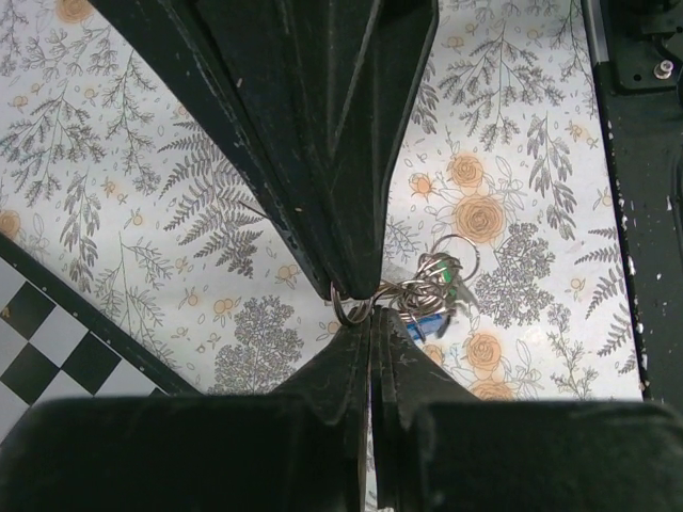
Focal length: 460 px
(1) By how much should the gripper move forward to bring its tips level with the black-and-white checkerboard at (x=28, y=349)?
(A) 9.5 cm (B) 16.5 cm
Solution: A
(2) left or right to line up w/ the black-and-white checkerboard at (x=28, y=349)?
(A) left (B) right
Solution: A
